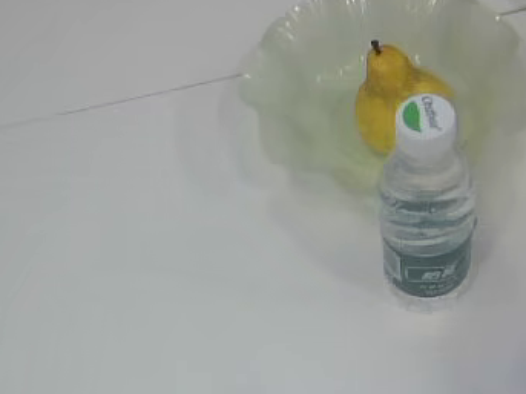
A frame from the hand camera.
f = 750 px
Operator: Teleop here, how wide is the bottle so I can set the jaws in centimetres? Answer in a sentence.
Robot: Side to side, the width of the bottle is about 5.4 cm.
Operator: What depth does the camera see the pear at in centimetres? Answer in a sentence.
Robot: Seen from the camera, the pear lies at a depth of 53.8 cm.
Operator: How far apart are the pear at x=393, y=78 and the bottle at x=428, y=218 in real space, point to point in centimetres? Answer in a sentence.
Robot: The vector from the pear at x=393, y=78 to the bottle at x=428, y=218 has a length of 15.3 cm.
